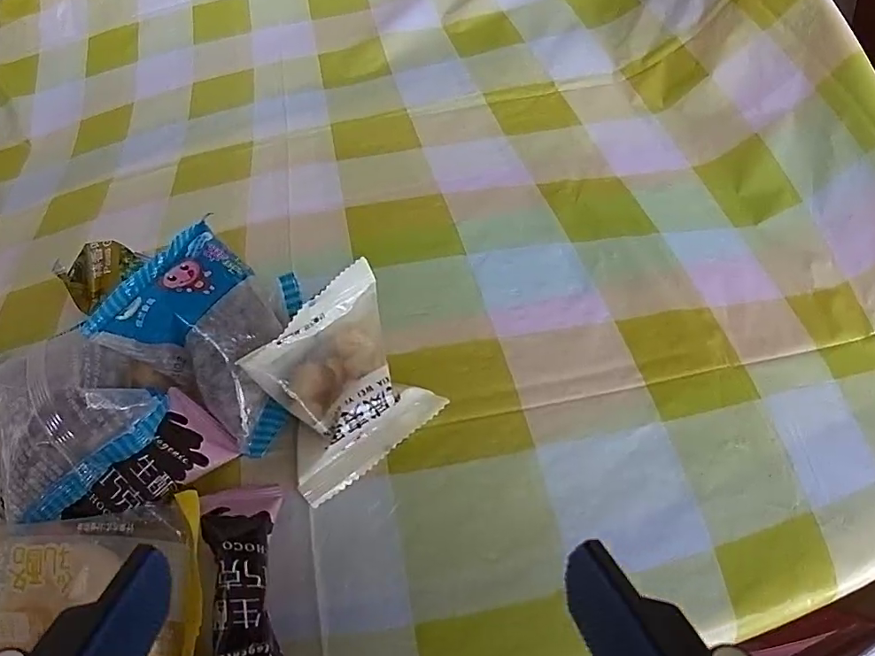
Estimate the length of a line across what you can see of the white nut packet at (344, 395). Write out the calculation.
Real size ≈ 6.1 cm
Opposite edges: (298, 312), (381, 460)
Size in the image = √((381 − 298)² + (460 − 312)²) = 170 px
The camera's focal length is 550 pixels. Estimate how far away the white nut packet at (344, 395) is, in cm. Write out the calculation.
Distance = focal length × real size ÷ size in the image = 550 × 6.1 ÷ 170 = 19.7 cm
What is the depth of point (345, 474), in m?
0.198
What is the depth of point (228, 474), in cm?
20.7
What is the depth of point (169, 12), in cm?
40.9
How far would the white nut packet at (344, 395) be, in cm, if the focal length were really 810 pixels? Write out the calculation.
Distance = focal length × real size ÷ size in the image = 810 × 6.1 ÷ 170 = 29.1 cm
